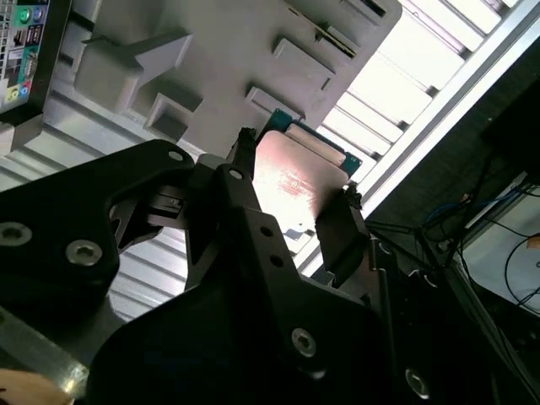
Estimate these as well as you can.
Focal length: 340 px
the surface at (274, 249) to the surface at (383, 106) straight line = 285 millimetres
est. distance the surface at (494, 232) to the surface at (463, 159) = 300 millimetres
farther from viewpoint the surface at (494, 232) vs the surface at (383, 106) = the surface at (494, 232)
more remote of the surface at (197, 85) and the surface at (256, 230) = the surface at (197, 85)
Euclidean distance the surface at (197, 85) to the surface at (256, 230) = 265 millimetres
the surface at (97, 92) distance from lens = 180 millimetres
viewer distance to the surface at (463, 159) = 1228 millimetres
